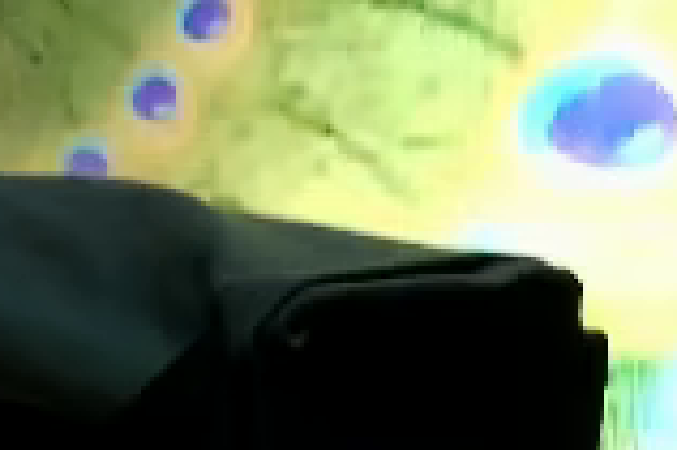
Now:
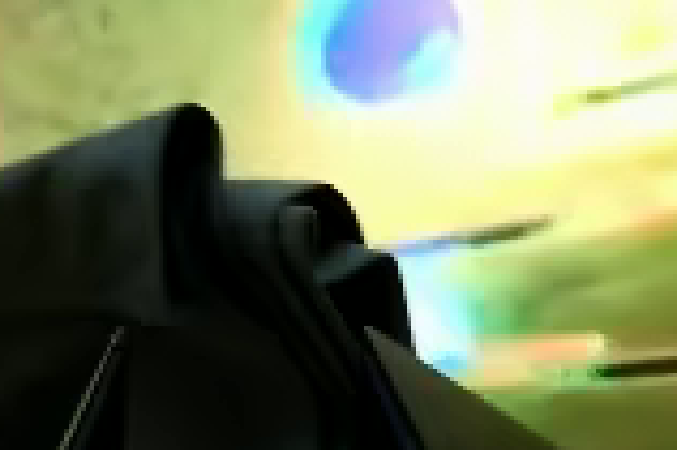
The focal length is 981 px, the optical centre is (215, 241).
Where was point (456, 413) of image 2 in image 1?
on the gripper
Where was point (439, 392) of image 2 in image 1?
on the gripper
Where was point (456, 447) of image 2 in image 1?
on the gripper
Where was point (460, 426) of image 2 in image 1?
on the gripper
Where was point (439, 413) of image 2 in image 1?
on the gripper
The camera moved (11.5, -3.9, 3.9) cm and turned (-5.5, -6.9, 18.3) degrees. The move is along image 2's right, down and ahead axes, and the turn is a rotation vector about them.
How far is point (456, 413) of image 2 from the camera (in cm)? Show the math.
Match in image 1: it moves with the camera, so can't triangulate
Estimated depth ≈ 13.1 cm
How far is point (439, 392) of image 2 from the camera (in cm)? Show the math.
Match in image 1: it moves with the camera, so can't triangulate
Estimated depth ≈ 13.9 cm
